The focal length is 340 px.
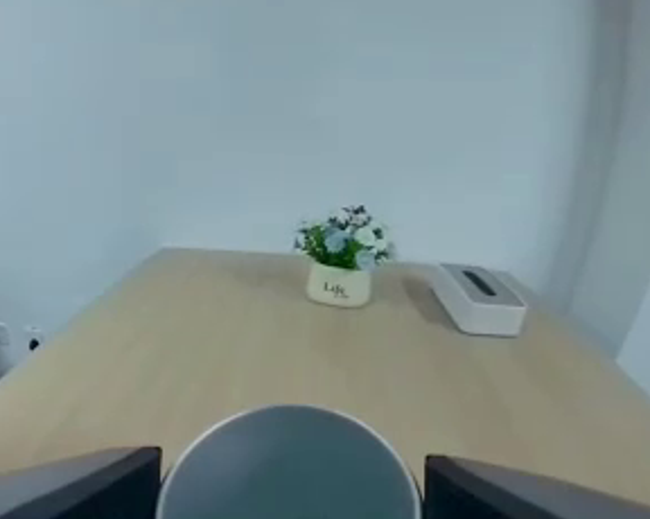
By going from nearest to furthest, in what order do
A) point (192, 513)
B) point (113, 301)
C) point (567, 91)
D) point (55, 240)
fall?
point (192, 513) < point (113, 301) < point (567, 91) < point (55, 240)

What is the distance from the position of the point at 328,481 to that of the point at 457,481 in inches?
1.77

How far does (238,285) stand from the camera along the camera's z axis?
2.275 ft

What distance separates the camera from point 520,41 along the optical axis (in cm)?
75.1

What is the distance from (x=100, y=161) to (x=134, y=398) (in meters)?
0.741

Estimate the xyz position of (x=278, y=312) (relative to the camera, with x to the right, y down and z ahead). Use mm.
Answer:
(-82, 95, 600)

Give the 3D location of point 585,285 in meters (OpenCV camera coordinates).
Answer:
(0.819, 0.066, 0.946)

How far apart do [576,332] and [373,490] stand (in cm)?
75.3

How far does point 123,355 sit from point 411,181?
29.64 inches

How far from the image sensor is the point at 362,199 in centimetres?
87.6

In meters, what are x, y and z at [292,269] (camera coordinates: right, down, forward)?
(-0.077, 0.024, 0.803)

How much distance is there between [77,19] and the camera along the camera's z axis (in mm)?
680

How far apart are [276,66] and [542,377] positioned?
0.840 meters

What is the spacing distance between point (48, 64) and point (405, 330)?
1.129 meters

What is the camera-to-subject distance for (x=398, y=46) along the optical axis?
0.758 m

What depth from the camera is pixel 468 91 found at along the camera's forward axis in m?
0.794

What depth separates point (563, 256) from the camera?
94.3cm

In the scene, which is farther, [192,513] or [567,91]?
[567,91]

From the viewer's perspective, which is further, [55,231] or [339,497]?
[55,231]

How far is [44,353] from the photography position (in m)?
0.399

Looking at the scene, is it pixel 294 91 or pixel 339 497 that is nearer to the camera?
pixel 339 497

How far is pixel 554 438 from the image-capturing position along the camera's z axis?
0.355 metres

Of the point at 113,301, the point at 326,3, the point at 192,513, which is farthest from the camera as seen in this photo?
the point at 326,3
